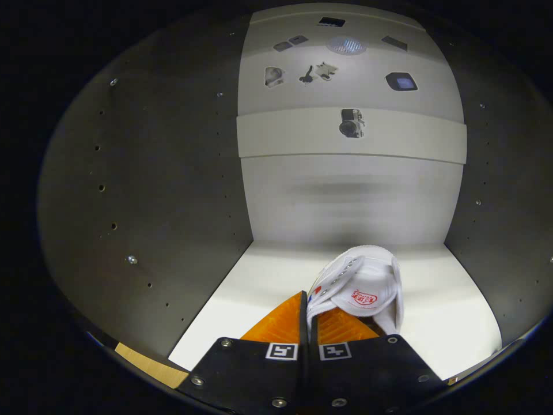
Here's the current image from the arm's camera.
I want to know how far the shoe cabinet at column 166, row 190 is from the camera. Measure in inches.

Approx. 6.1 inches.

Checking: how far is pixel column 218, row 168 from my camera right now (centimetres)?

Approx. 23.5 centimetres.

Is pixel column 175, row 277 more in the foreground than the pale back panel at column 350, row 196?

Yes.

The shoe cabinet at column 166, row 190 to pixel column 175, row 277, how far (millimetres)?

Approx. 96 millimetres.

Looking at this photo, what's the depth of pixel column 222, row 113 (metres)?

Approx. 0.220 metres.

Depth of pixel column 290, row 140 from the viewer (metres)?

Approx. 0.247 metres.

